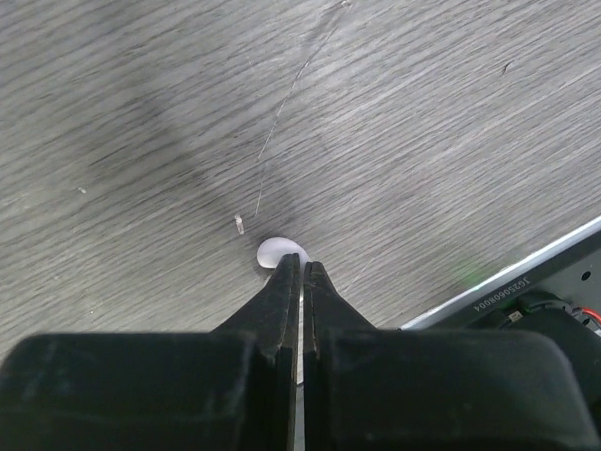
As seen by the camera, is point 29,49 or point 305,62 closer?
point 29,49

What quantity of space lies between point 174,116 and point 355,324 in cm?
8.8

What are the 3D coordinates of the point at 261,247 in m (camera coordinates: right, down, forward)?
(-0.015, 0.009, 0.156)

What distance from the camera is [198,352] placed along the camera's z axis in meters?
0.03

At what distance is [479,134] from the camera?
0.533ft

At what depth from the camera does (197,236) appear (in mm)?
148

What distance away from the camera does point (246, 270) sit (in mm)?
160

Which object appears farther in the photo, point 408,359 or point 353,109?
point 353,109

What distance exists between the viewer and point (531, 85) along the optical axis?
15.9cm

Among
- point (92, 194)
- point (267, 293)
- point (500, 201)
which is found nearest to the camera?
point (267, 293)

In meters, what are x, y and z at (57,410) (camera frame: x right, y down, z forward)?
(-0.019, 0.014, 0.031)

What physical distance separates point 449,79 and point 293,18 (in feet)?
0.21

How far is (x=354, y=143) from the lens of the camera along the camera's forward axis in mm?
149

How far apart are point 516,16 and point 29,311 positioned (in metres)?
0.21

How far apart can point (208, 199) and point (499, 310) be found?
0.531 ft

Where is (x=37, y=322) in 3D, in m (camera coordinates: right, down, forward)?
(-0.097, 0.036, 0.145)

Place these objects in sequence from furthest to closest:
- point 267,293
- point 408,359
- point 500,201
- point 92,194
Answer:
1. point 500,201
2. point 92,194
3. point 267,293
4. point 408,359

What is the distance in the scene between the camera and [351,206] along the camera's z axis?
16.1cm

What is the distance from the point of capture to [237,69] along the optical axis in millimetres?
126

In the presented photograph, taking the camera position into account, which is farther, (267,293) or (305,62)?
(305,62)

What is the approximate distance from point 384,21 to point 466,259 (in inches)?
4.67

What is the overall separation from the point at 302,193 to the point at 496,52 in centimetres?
9.3

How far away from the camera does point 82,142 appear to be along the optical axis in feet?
0.41
